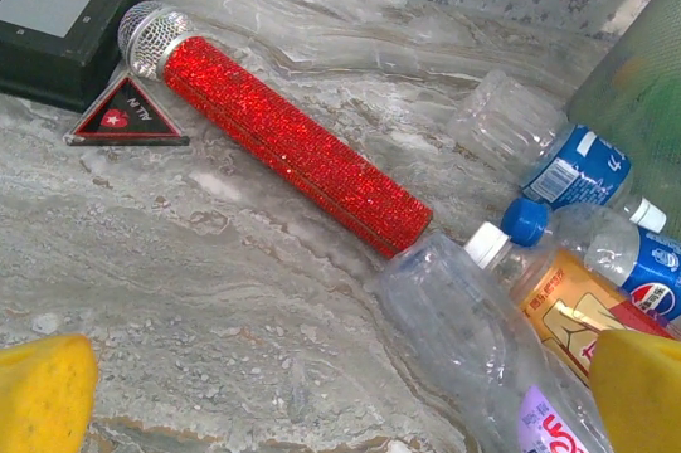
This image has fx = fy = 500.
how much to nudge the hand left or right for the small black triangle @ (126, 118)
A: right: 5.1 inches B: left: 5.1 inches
B

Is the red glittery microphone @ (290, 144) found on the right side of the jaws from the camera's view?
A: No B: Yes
A

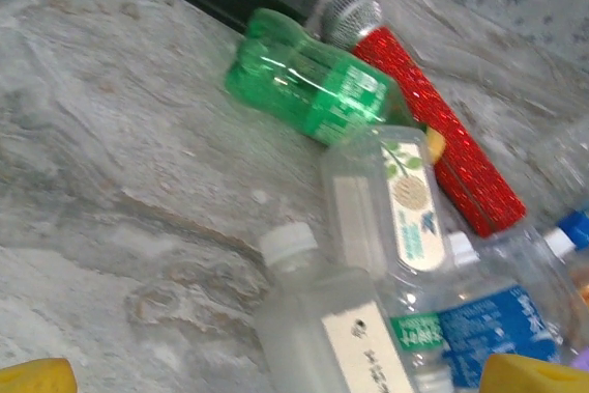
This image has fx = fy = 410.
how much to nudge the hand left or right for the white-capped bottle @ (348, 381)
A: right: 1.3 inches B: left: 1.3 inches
A

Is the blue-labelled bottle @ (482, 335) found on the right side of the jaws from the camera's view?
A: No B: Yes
B

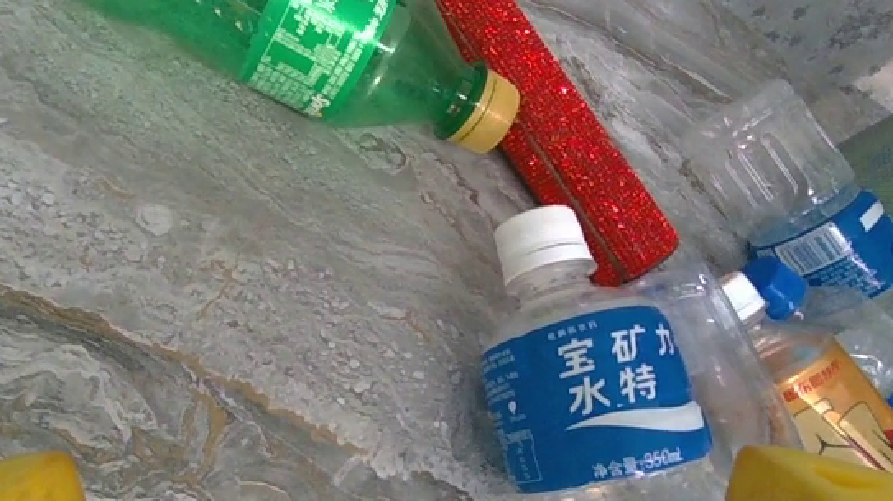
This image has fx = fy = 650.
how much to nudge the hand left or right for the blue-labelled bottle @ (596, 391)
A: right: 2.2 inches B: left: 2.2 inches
A

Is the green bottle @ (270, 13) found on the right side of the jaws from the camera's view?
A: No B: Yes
A

